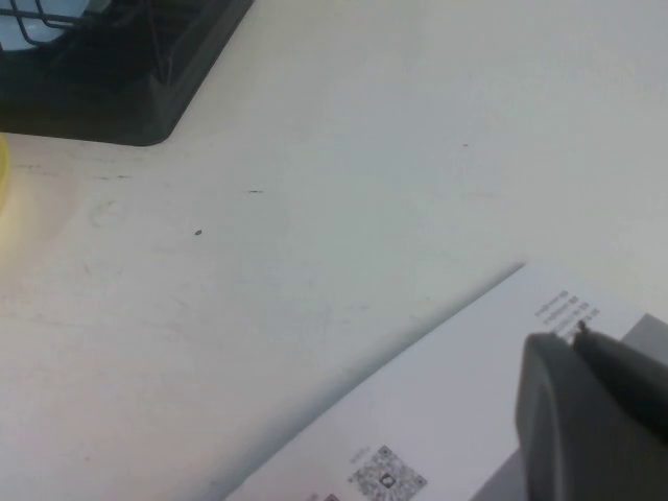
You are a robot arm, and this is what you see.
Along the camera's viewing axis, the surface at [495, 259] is 33.0 centimetres out.
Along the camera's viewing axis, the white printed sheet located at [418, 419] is 24.9 centimetres out.
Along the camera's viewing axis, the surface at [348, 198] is 36.8 centimetres out.
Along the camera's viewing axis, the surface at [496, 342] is 28.2 centimetres out.
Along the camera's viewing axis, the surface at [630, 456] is 7.3 centimetres out.
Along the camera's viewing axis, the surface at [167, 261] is 32.3 centimetres out.
